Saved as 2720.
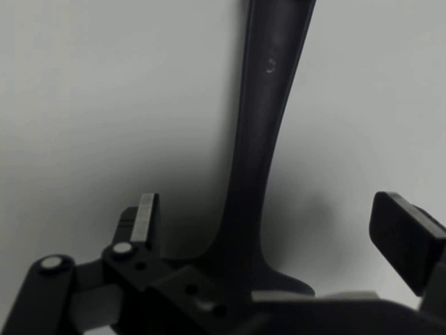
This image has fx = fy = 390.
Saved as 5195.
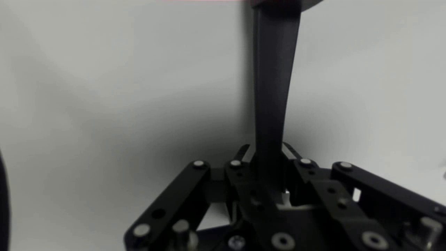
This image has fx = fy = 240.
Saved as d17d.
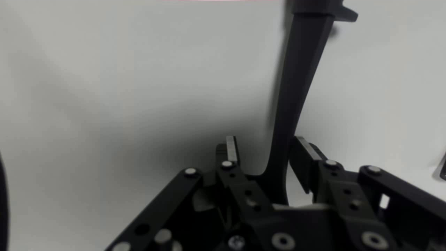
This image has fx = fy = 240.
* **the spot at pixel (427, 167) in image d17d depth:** 0.196 m.
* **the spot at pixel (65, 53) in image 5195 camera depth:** 0.179 m.
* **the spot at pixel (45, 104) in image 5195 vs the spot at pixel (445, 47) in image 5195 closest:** The spot at pixel (445, 47) in image 5195.
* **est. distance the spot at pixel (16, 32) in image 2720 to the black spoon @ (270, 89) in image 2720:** 0.125 m.
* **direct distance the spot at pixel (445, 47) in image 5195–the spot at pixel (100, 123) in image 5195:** 0.263 m.
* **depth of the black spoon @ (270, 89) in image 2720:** 0.166 m.
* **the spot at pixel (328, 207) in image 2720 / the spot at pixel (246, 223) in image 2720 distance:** 0.047 m.
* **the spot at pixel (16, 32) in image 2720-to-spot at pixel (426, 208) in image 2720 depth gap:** 0.040 m.
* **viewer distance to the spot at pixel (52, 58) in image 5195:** 0.181 m.
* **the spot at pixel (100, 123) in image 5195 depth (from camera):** 0.203 m.
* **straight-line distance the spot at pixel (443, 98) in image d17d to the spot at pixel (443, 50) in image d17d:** 0.035 m.
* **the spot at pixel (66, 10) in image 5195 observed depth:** 0.166 m.
